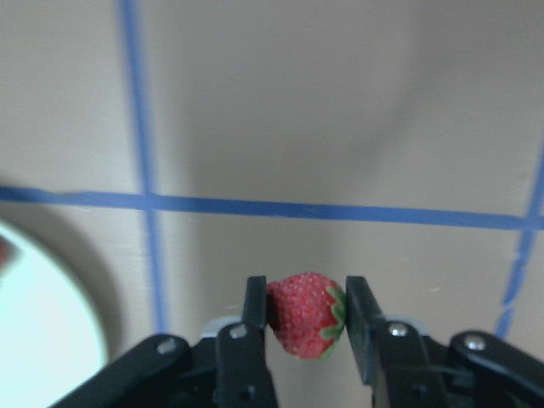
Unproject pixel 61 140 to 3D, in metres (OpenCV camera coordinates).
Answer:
(-0.122, -0.035, 0.224)

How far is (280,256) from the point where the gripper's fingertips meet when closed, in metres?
0.09

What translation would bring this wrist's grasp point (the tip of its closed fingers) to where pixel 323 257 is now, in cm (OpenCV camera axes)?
(1.7, -0.4, 9.2)

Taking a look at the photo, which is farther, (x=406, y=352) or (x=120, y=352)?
(x=120, y=352)

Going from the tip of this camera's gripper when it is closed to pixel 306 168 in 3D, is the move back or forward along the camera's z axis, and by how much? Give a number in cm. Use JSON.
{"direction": "forward", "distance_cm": 7.2}

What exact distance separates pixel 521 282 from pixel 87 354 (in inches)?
11.43

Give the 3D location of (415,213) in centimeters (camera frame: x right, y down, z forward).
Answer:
(8.3, 0.7, 24.2)

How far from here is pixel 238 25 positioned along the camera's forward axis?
0.673 feet

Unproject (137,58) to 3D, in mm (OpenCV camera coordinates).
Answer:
(-75, -76, 210)

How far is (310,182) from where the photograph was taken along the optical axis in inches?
9.23

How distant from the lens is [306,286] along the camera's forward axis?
142 mm

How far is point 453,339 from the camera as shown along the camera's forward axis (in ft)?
0.35

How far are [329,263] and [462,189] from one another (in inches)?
3.62

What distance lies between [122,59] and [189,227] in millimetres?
101

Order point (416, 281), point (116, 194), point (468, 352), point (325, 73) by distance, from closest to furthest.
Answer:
point (468, 352), point (325, 73), point (116, 194), point (416, 281)

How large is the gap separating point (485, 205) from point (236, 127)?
6.18 inches

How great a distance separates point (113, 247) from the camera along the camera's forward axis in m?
0.25

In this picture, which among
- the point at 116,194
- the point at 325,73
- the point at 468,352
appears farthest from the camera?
the point at 116,194

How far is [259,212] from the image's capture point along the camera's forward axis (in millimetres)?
241

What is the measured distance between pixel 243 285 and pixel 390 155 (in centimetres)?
12.2

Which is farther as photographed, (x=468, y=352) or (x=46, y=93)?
(x=46, y=93)

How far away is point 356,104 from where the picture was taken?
0.22 metres

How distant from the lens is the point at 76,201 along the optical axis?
236 mm

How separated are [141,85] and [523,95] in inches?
8.26

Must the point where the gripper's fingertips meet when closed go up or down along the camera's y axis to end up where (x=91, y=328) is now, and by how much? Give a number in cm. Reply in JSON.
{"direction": "down", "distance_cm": 4.3}

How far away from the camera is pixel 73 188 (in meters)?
0.23

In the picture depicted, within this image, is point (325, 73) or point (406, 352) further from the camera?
point (325, 73)
